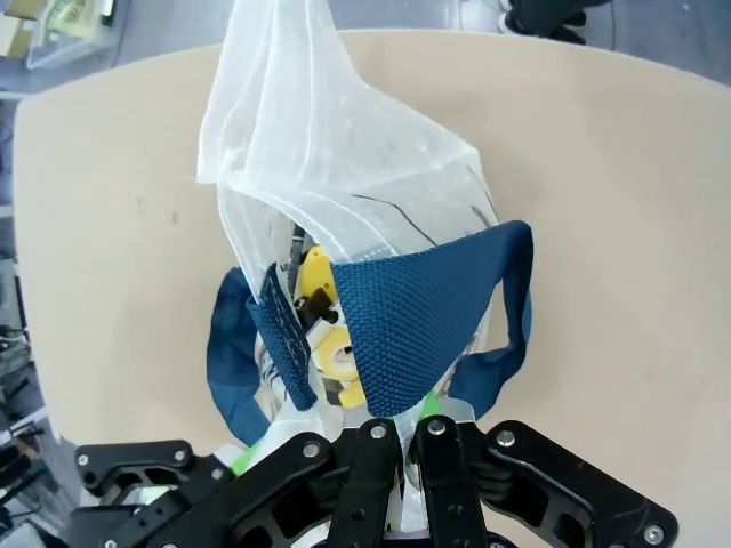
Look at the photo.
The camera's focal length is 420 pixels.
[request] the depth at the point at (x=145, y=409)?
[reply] 509 millimetres
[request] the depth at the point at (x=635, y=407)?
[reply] 344 millimetres
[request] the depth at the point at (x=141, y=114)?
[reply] 433 millimetres
